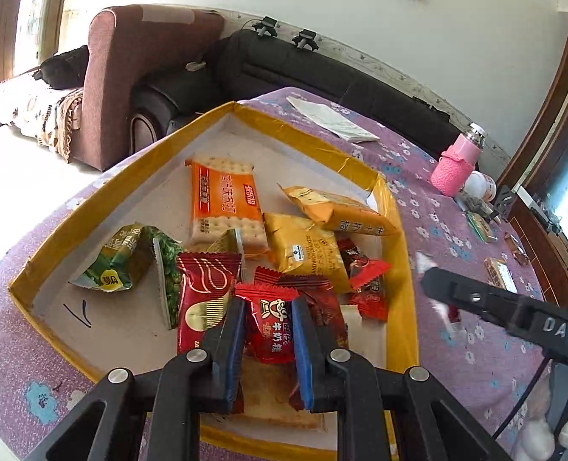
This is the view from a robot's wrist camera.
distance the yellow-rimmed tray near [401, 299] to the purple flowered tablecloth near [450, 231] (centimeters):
29.1
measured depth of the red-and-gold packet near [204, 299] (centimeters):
12.0
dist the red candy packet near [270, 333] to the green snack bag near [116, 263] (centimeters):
8.7
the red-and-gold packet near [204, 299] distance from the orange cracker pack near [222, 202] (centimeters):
9.6
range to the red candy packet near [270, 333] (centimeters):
10.9
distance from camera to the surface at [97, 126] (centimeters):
98.4
